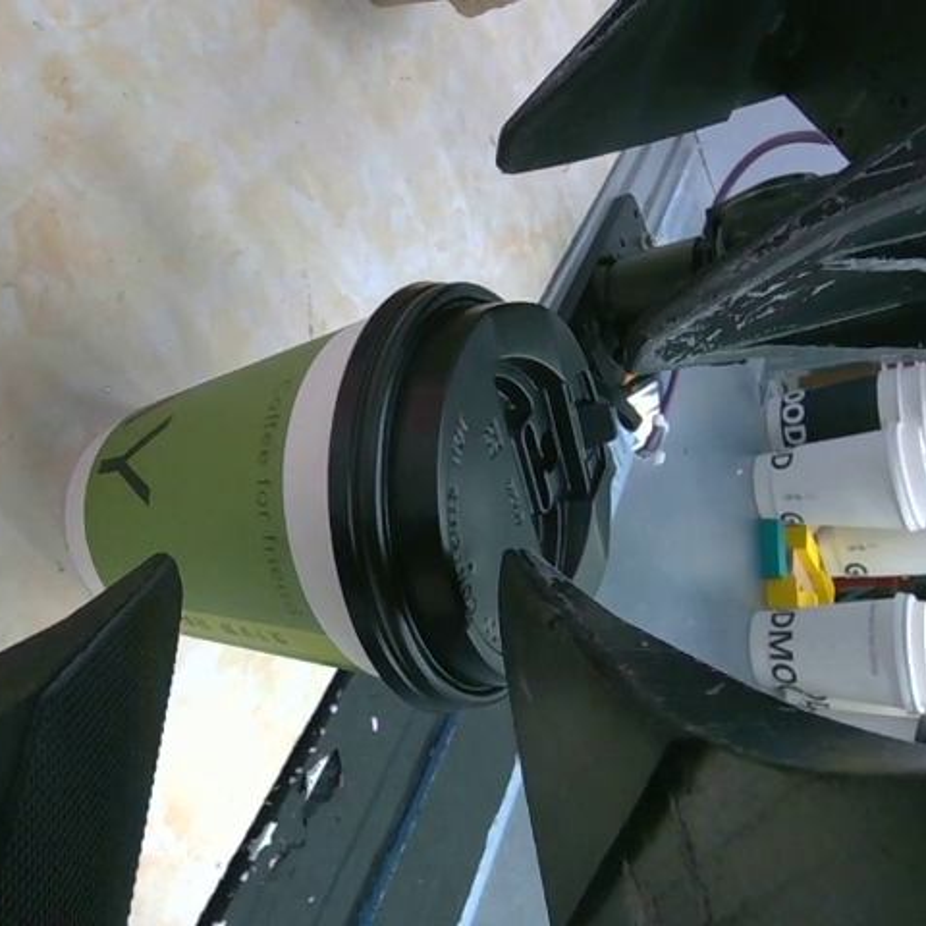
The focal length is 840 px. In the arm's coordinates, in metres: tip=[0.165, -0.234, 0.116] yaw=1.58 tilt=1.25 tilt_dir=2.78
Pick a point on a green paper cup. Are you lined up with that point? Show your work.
Green paper cup: pixel (340, 477)
Spot straight below the gripper: (339, 571)
Offset right in the picture ≈ -0.006 m
Offset up in the picture ≈ 0.015 m
Picture right, in the arm's axes = (cos(yaw), sin(yaw)) = (cos(1.58), sin(1.58)) = (-0.009, 1.000)
Picture up, in the arm's axes = (-sin(yaw), cos(yaw)) = (-1.000, -0.009)
Move = offset right × picture right + offset up × picture up = -0.006 × (-0.009, 1.000) + 0.015 × (-1.000, -0.009) = (-0.015, -0.006) m
Goal = tip + move = (0.165, -0.234) + (-0.015, -0.006) = (0.150, -0.240) m
Length of the move = √((-0.015)² + (-0.006)²) = 0.016 m
Lined up (within 0.02 m)? 0.016 < 0.02, so yes
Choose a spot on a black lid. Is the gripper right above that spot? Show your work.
Black lid: pixel (477, 423)
Spot straight below the gripper: (339, 571)
Offset right in the picture ≈ 0.016 m
Offset up in the picture ≈ 0.027 m
Picture right, in the arm's axes = (cos(yaw), sin(yaw)) = (cos(1.58), sin(1.58)) = (-0.009, 1.000)
Picture up, in the arm's axes = (-sin(yaw), cos(yaw)) = (-1.000, -0.009)
Move = offset right × picture right + offset up × picture up = 0.016 × (-0.009, 1.000) + 0.027 × (-1.000, -0.009) = (-0.027, 0.016) m
Goal = tip + move = (0.165, -0.234) + (-0.027, 0.016) = (0.138, -0.218) m
Length of the move = √((-0.027)² + 0.016²) = 0.031 m
Lined up (within 0.02 m)? 0.031 ≥ 0.02, so no
